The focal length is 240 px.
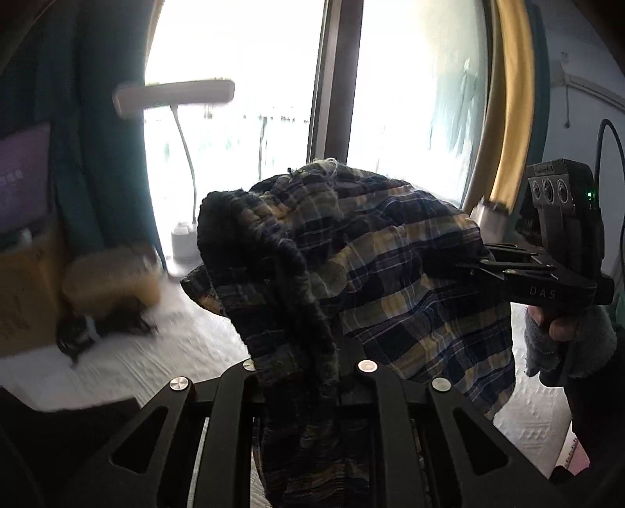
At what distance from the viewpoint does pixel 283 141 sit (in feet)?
1.47

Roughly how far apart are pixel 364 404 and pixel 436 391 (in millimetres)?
24

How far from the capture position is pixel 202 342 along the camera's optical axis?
0.787 feet

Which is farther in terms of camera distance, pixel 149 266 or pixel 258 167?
pixel 258 167

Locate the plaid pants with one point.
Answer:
(371, 266)

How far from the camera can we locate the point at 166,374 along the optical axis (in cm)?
19.1

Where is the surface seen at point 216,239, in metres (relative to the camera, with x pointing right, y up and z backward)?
(-0.034, 0.007, -0.081)

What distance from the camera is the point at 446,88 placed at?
1.756 ft

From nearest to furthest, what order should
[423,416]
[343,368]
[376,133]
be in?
1. [423,416]
2. [343,368]
3. [376,133]

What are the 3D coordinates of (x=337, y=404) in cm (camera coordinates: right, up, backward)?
(0.9, -5.0, -7.2)

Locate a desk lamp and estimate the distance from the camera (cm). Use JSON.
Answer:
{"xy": [176, 94], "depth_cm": 18.2}

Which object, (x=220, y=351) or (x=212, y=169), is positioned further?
(x=212, y=169)

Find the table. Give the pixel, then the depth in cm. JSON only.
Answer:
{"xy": [164, 352], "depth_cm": 21.4}

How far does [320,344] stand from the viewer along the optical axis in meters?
0.08

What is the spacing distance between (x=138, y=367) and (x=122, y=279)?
0.11 metres

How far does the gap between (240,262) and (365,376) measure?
5.9 cm

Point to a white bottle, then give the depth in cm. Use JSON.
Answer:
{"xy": [184, 238], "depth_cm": 35.3}

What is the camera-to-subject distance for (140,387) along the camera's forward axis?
0.547ft

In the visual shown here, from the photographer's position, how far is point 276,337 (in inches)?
3.15

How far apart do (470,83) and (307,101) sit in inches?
26.32

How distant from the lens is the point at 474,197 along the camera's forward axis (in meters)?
0.69
